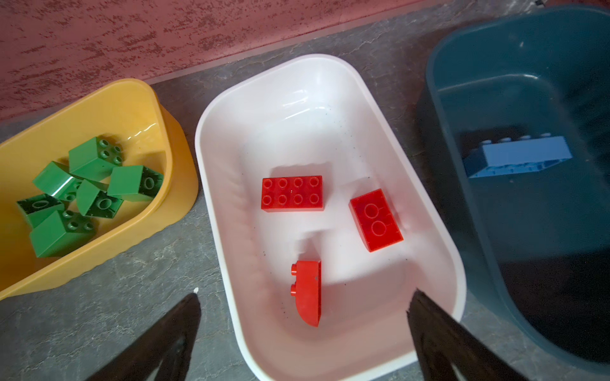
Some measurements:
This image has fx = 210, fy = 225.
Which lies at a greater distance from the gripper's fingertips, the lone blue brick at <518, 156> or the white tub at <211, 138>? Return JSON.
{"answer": "lone blue brick"}
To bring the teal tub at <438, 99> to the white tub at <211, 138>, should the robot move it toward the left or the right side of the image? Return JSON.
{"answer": "left"}
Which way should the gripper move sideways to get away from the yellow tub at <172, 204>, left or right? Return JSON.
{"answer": "right"}
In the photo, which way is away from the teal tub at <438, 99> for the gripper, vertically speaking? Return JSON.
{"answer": "down"}
